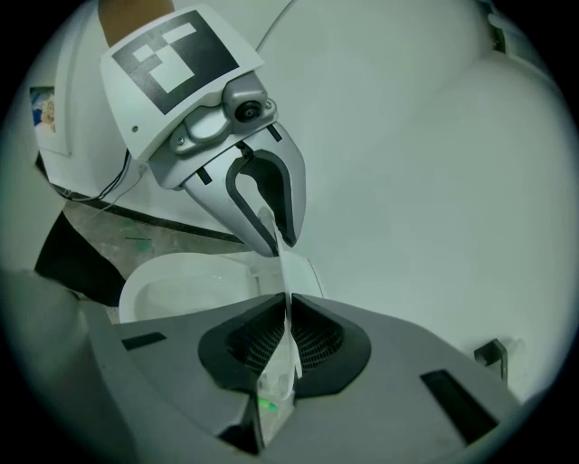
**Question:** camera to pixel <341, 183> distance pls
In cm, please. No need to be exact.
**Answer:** Looks like 75 cm.

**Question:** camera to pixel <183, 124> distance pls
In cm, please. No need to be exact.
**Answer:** Looks like 6 cm.

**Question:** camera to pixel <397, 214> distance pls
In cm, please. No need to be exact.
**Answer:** Looks like 51 cm.

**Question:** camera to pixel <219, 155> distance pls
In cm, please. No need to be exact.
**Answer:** Looks like 8 cm.

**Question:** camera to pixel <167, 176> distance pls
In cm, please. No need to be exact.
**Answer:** Looks like 7 cm.

